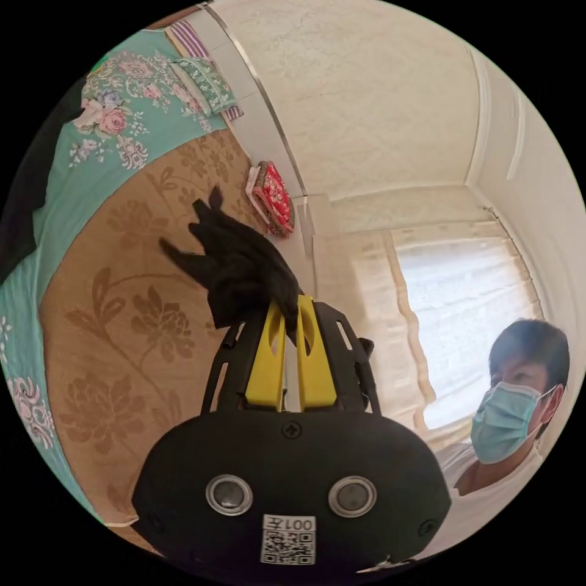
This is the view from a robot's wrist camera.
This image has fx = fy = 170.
Q: Is the distance from the camera to the point at (376, 192) smaller than the distance from the camera to the point at (155, 246)? (yes/no)
A: No.
Q: Tell me the distance from the camera to the point at (401, 176). Answer in cm.
A: 137 cm.
Q: How much depth separates the point at (154, 345) from the point at (298, 170), in cm?
A: 104 cm.
Q: Need depth of the point at (326, 179) from the camera. Answer in cm.
A: 147 cm.
Q: Tell me the distance between the point at (155, 246) and the point at (376, 192). Answer in cm.
A: 203 cm.
Q: I'd like the distance from the camera to the point at (379, 296). Answer in cm.
A: 110 cm.
